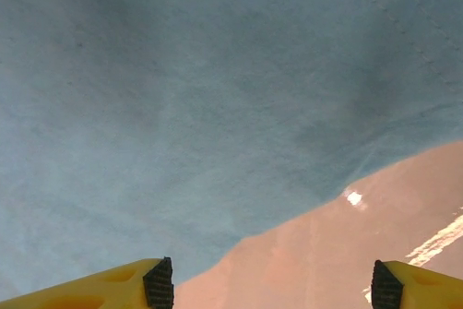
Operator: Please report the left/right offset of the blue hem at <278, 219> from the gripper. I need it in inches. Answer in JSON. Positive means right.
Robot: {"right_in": 0.1}
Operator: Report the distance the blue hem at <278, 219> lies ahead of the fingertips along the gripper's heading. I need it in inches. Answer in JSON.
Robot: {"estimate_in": 1.9}
